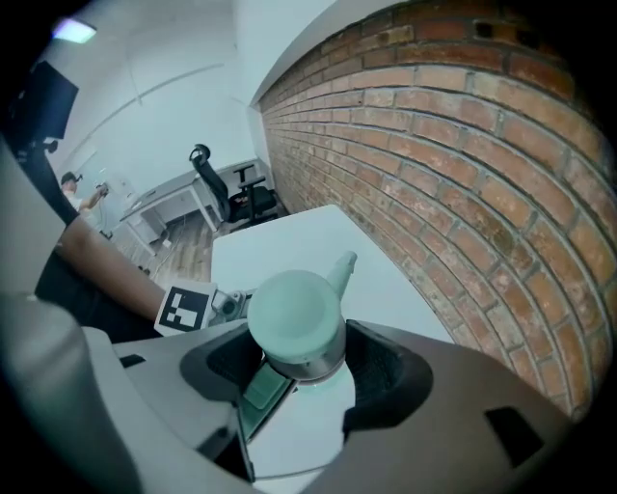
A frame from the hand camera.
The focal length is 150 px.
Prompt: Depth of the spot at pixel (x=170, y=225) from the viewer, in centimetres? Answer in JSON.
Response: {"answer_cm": 205.6}

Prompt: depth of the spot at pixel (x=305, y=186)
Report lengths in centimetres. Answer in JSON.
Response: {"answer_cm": 99.8}

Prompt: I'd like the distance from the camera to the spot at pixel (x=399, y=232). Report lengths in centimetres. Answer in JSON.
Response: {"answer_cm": 38.6}

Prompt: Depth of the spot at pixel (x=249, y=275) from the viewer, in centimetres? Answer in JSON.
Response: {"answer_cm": 45.3}

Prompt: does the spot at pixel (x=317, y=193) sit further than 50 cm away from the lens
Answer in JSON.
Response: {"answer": true}

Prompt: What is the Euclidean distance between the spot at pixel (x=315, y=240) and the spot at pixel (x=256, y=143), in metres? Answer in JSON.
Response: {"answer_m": 2.063}

